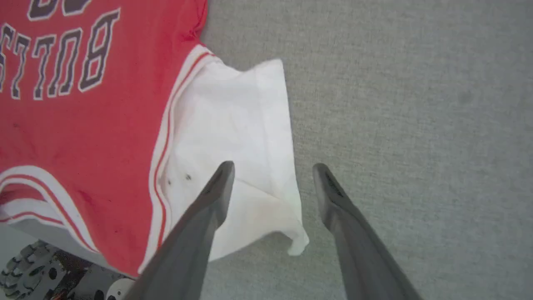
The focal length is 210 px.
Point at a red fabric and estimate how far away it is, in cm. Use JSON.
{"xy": [80, 133], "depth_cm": 15.9}
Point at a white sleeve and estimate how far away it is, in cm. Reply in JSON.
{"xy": [232, 119], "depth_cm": 14.0}
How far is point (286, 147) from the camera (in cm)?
13.6
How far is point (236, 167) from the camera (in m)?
0.138
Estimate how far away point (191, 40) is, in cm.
14.8
